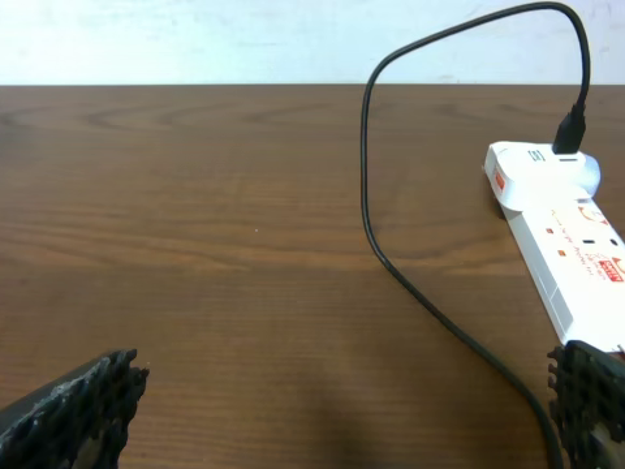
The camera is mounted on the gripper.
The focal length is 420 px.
From the viewpoint, the spot at pixel (35,85) is farther than the spot at pixel (481,47) by approximately 8 cm.
The estimated depth of the spot at pixel (52,41) from the camera is 56 cm.
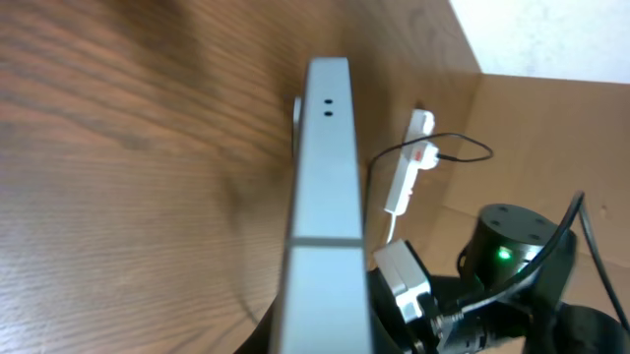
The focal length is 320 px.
From the viewpoint, the spot at pixel (410,96) is farther than the spot at pixel (279,106) by approximately 25 cm.
The estimated depth of the spot at pixel (150,325) from the camera is 28 cm.
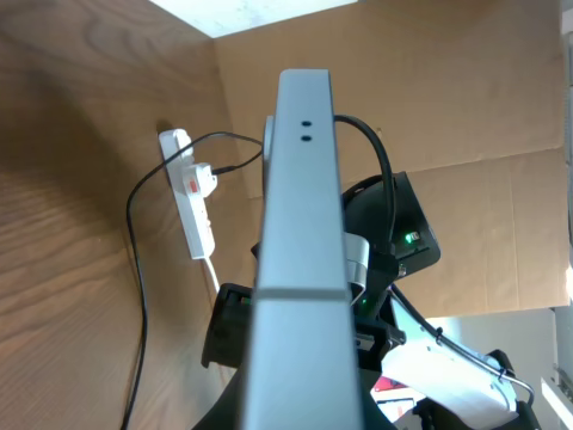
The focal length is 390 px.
From the viewpoint, the spot at pixel (154,97) is farther than the spot at pixel (44,249) by approximately 26 cm.
The estimated depth of the spot at pixel (44,315) from the camera is 32 cm.
